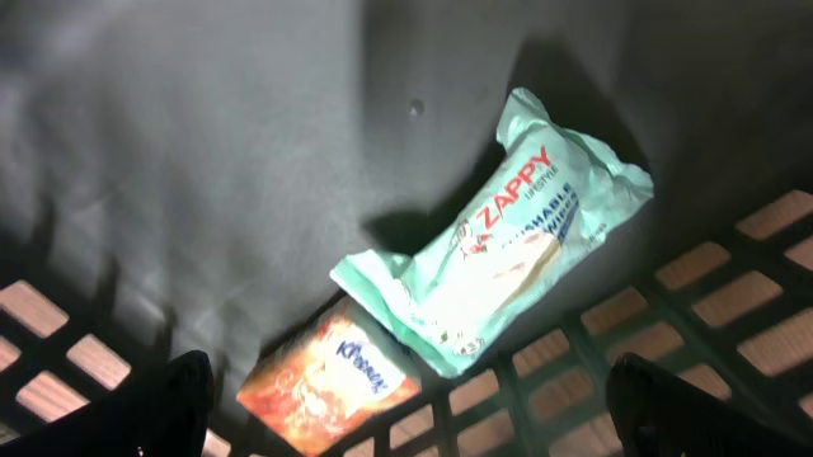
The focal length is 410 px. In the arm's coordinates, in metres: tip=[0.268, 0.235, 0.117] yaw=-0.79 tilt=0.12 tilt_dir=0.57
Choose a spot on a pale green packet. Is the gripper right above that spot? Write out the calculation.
Pale green packet: pixel (445, 296)
Going straight down, the gripper lands at: (403, 253)
Gap right in the picture ≈ 0.016 m
Gap up in the picture ≈ -0.014 m
Picture right, in the arm's axes = (cos(yaw), sin(yaw)) = (cos(-0.79), sin(-0.79)) = (0.704, -0.710)
Picture up, in the arm's axes = (-sin(yaw), cos(yaw)) = (0.710, 0.704)
Move = gap right · picture right + gap up · picture up = 0.016 · (0.704, -0.710) + (-0.014) · (0.710, 0.704) = (0.001, -0.021) m
Goal = tip + move = (0.268, 0.235) + (0.001, -0.021) = (0.269, 0.214) m
Length of the move = √(0.001² + (-0.021)²) = 0.021 m
Lined up (within 0.02 m)? 0.021 ≥ 0.02, so no
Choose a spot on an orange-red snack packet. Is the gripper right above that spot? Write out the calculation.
Orange-red snack packet: pixel (337, 376)
Going straight down, the gripper lands at: (403, 253)
Gap right in the picture ≈ -0.029 m
Gap up in the picture ≈ -0.060 m
Picture right, in the arm's axes = (cos(yaw), sin(yaw)) = (cos(-0.79), sin(-0.79)) = (0.704, -0.710)
Picture up, in the arm's axes = (-sin(yaw), cos(yaw)) = (0.710, 0.704)
Move = gap right · picture right + gap up · picture up = -0.029 · (0.704, -0.710) + (-0.060) · (0.710, 0.704) = (-0.063, -0.022) m
Goal = tip + move = (0.268, 0.235) + (-0.063, -0.022) = (0.205, 0.213) m
Length of the move = √((-0.063)² + (-0.022)²) = 0.067 m
Lined up (within 0.02 m)? 0.067 ≥ 0.02, so no
